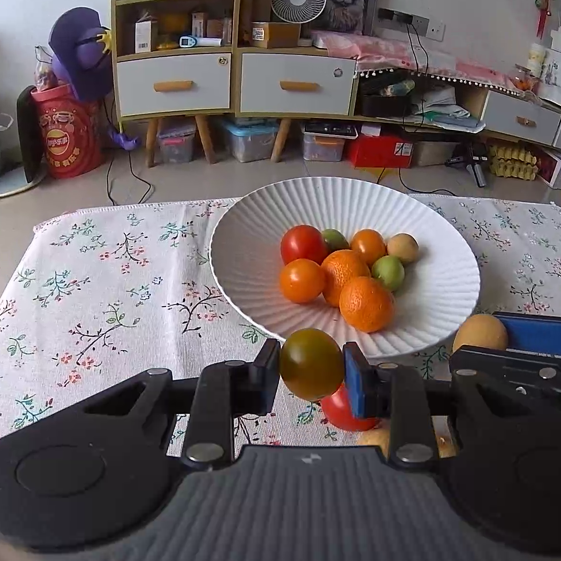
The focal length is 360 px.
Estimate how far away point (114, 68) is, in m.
0.814
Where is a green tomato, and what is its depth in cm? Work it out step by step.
Location: (312, 365)
Edges: (296, 330), (325, 396)
Span in pixels = √((325 − 296)² + (396 − 330)²) = 72 px
Actual span ≈ 3.1 cm
Distance from the camera = focal length × actual span ÷ span in pixels = 360 × 3.1 ÷ 72 = 15.5 cm
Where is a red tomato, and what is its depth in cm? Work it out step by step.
Location: (301, 243)
Edges: (280, 245), (325, 244)
Span in pixels = √((325 − 280)² + (245 − 244)²) = 45 px
Actual span ≈ 3.3 cm
Distance from the camera = focal length × actual span ÷ span in pixels = 360 × 3.3 ÷ 45 = 26.4 cm
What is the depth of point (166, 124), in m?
1.041
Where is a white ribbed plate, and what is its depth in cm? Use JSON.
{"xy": [436, 299], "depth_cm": 24.7}
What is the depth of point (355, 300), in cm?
20.9
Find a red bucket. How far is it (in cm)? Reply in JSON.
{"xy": [68, 120], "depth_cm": 89.9}
